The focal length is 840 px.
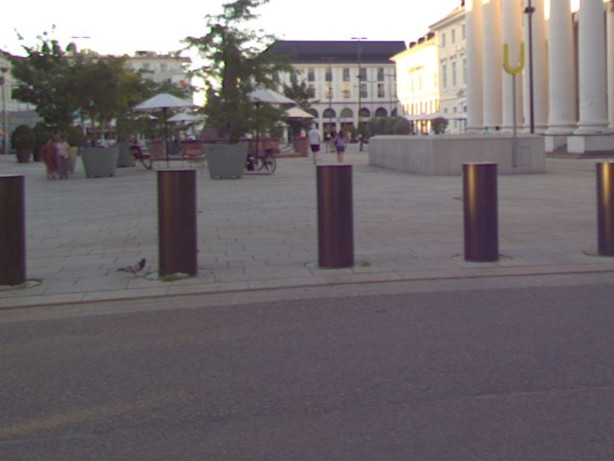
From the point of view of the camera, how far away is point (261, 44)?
27714mm

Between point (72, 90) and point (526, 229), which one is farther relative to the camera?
point (72, 90)

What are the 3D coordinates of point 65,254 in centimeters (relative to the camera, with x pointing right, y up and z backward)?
(-285, -24, -1061)

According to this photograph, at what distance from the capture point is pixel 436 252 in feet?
31.0

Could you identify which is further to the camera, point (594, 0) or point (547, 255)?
point (594, 0)

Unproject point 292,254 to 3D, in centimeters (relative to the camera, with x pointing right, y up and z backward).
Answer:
(-13, -24, -964)

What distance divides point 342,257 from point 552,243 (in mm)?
3233

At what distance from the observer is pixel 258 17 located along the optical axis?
81.1 feet

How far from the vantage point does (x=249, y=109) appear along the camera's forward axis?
86.1ft

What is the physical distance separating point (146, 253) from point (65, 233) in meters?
3.47

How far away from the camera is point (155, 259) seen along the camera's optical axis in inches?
380

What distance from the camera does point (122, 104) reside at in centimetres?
3015

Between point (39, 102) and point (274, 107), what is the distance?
11.0 meters

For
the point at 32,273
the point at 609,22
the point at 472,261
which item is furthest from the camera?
the point at 609,22

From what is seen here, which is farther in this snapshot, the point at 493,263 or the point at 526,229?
the point at 526,229

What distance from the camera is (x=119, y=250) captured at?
34.4 ft

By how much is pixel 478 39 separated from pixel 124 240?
51917 mm

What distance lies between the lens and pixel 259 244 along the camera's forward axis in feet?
34.8

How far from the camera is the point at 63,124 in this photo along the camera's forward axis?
3633 cm

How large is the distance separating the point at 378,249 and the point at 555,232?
2.80 metres

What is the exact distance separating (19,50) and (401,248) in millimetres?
29835

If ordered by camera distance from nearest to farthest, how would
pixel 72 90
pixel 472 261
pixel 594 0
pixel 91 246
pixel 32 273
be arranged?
pixel 472 261 → pixel 32 273 → pixel 91 246 → pixel 72 90 → pixel 594 0

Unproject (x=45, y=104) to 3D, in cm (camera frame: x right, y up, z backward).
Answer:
(-1102, 526, -3699)
